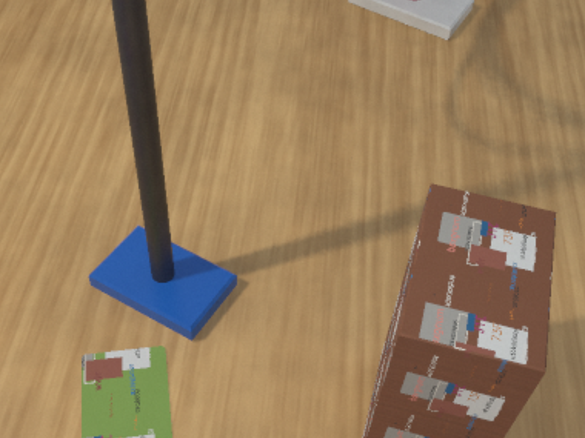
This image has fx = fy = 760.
the spot at 142,298 range from camera (metres): 0.509
the spot at 436,420 range from camera (metres): 0.365
the card located at 125,414 distance to camera (metres): 0.469
the spot at 370,381 behind the spot at 427,358 (depth) (metres): 0.166
